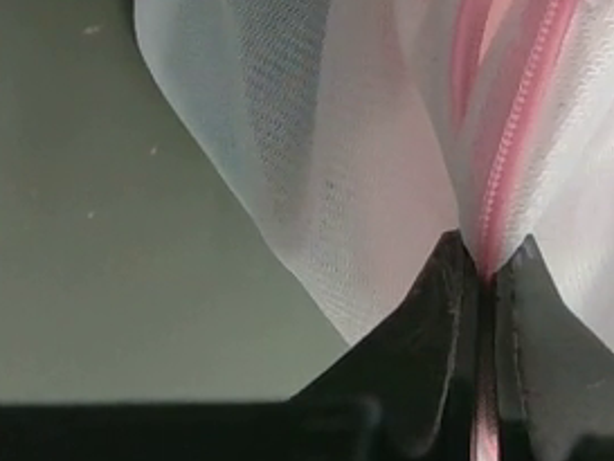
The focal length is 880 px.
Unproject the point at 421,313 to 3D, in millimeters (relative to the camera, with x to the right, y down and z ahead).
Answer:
(14, 10, 105)

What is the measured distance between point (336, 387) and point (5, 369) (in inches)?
7.57

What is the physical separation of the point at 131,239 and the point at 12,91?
0.058m

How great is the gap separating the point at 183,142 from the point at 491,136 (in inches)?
5.73

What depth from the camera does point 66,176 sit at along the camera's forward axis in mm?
241

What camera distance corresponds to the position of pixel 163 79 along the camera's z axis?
0.223 m

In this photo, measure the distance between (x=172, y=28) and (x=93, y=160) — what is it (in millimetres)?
49

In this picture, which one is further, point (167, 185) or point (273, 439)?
point (167, 185)

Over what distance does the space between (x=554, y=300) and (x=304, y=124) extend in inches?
3.58

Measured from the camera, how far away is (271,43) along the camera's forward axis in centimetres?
19.1

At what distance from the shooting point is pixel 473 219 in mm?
126

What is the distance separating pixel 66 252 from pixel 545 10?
16.8cm

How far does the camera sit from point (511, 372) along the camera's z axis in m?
0.087

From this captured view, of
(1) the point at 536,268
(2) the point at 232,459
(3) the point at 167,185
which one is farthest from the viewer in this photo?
(3) the point at 167,185

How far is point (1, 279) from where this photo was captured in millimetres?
245

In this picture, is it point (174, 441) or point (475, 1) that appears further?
point (475, 1)

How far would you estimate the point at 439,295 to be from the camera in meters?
0.111

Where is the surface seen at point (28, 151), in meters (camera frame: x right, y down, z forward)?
(-0.067, -0.020, 0.231)

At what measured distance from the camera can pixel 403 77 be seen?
0.157m

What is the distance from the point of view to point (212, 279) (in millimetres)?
287

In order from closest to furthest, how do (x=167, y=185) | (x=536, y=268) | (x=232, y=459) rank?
(x=232, y=459) < (x=536, y=268) < (x=167, y=185)

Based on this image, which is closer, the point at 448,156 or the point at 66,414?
the point at 66,414

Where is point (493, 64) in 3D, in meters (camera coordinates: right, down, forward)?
(0.027, -0.024, 0.124)
